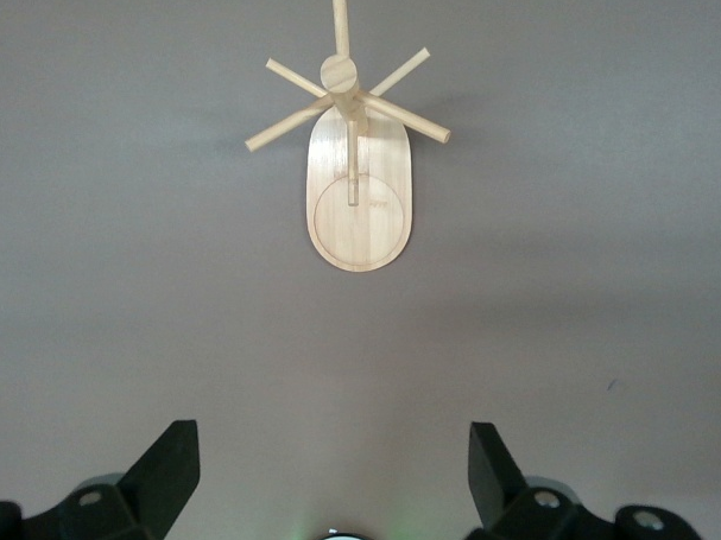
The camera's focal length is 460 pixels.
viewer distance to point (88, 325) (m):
0.657
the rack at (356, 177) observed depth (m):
0.478
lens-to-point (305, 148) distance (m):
0.603
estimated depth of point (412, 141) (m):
0.596
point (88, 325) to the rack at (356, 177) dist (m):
0.461
